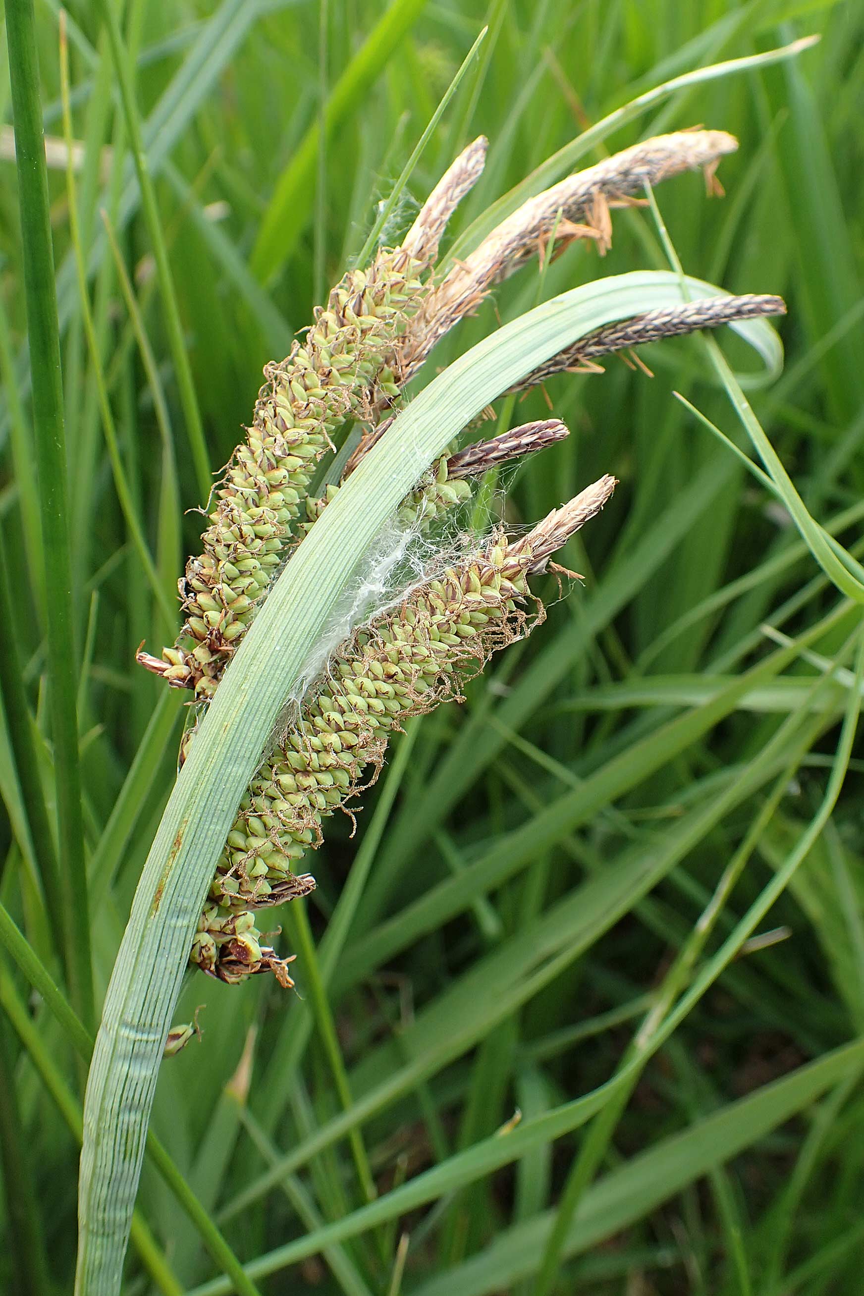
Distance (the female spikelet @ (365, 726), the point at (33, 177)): 1.9 in
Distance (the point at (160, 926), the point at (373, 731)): 0.8 in
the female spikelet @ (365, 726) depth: 3.3 in
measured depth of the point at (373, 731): 3.4 in
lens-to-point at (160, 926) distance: 3.2 in
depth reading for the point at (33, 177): 3.4 in
